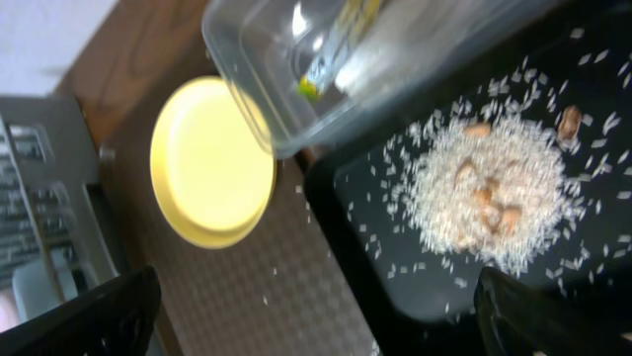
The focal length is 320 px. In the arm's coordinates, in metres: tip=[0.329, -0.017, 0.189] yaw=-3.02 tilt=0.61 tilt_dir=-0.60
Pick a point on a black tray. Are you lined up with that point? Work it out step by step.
Black tray: pixel (402, 301)
Going straight down, the gripper lands at: (422, 210)
Error right in the picture ≈ -0.016 m
Error up in the picture ≈ -0.081 m
Picture right, in the arm's axes = (cos(yaw), sin(yaw)) = (cos(-3.02), sin(-3.02)) = (-0.993, -0.121)
Picture up, in the arm's axes = (-sin(yaw), cos(yaw)) = (0.121, -0.993)
Move = error right × picture right + error up × picture up = -0.016 × (-0.993, -0.121) + (-0.081) × (0.121, -0.993) = (0.006, 0.082) m
New position = tip + move = (0.329, -0.017) + (0.006, 0.082) = (0.335, 0.065) m
Distance to move = √(0.006² + 0.082²) = 0.082 m
Lined up (within 0.02 m)? 0.082 ≥ 0.02, so no
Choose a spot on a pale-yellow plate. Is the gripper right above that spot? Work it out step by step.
Pale-yellow plate: pixel (211, 166)
Going straight down, the gripper lands at: (422, 210)
Error right in the picture ≈ -0.236 m
Error up in the picture ≈ 0.035 m
Picture right, in the arm's axes = (cos(yaw), sin(yaw)) = (cos(-3.02), sin(-3.02)) = (-0.993, -0.121)
Picture up, in the arm's axes = (-sin(yaw), cos(yaw)) = (0.121, -0.993)
Move = error right × picture right + error up × picture up = -0.236 × (-0.993, -0.121) + 0.035 × (0.121, -0.993) = (0.239, -0.006) m
New position = tip + move = (0.329, -0.017) + (0.239, -0.006) = (0.568, -0.023) m
Distance to move = √(0.239² + (-0.006)²) = 0.239 m
Lined up (within 0.02 m)? 0.239 ≥ 0.02, so no
